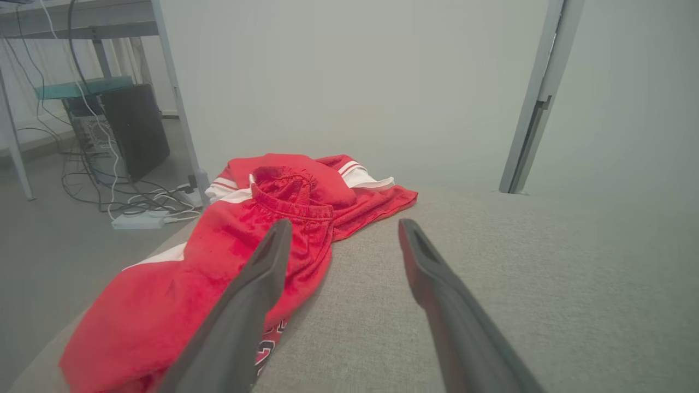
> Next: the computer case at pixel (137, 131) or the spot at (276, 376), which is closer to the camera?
spot at (276, 376)
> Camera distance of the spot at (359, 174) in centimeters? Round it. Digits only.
46
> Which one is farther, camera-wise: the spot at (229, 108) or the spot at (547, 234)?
spot at (229, 108)
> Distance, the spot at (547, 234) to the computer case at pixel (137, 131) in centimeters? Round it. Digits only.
193
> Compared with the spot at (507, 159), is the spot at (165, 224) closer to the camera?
no
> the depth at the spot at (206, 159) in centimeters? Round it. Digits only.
91
